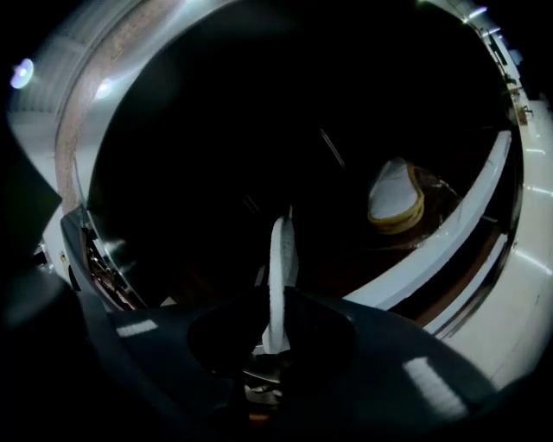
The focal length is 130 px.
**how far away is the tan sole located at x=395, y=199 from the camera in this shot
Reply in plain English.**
The distance between the lens and the tan sole located at x=395, y=199 is 13.5 cm.

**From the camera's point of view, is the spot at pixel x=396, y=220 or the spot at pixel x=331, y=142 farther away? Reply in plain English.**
As for the spot at pixel x=331, y=142 and the spot at pixel x=396, y=220, the farther away is the spot at pixel x=331, y=142.

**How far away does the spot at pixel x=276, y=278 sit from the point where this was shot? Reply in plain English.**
The spot at pixel x=276, y=278 sits 10.1 cm from the camera.

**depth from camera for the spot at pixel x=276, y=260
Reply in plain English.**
The camera is separated from the spot at pixel x=276, y=260 by 10.9 cm.

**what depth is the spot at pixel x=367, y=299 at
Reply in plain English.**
The spot at pixel x=367, y=299 appears at a camera distance of 9.4 cm.

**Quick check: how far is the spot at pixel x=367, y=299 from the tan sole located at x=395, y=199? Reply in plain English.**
Measured point to point, the spot at pixel x=367, y=299 and the tan sole located at x=395, y=199 are 12.9 cm apart.

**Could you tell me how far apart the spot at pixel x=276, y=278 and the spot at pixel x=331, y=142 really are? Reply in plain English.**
Between the spot at pixel x=276, y=278 and the spot at pixel x=331, y=142, the distance is 44.5 cm.

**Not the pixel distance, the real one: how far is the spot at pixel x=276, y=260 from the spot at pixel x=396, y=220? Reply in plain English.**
A string stretched from the spot at pixel x=276, y=260 to the spot at pixel x=396, y=220 would measure 14.5 cm.

